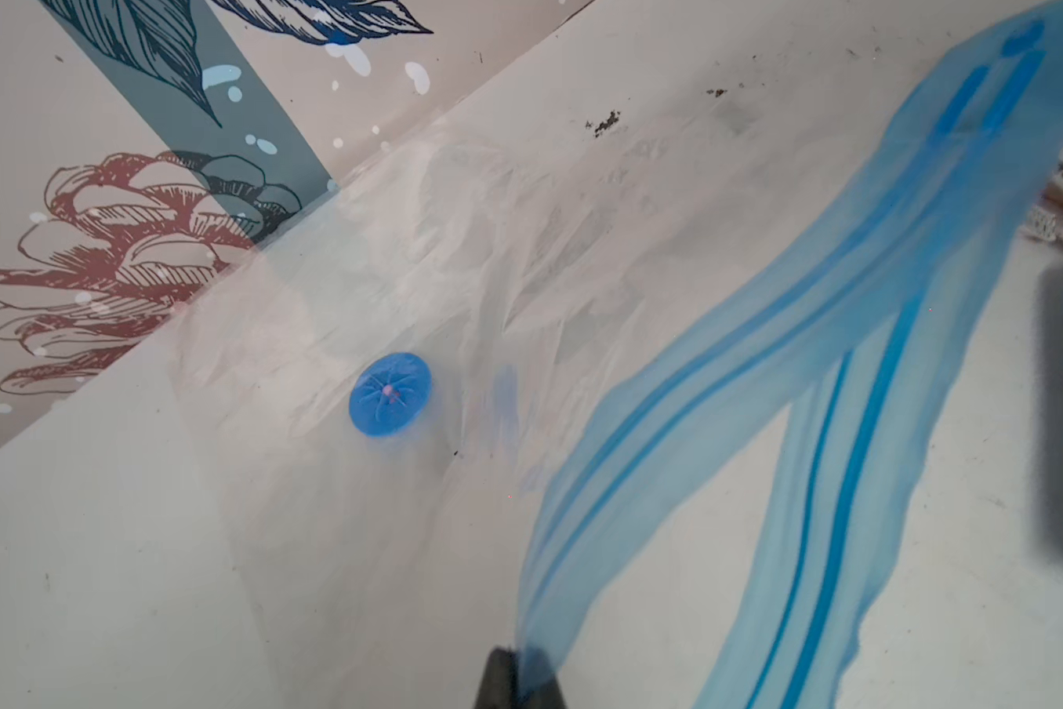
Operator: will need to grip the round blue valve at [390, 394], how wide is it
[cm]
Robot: 5.5cm
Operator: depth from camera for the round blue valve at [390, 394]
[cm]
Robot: 32.5cm
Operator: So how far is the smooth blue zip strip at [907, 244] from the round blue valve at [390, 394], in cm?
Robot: 29.7cm
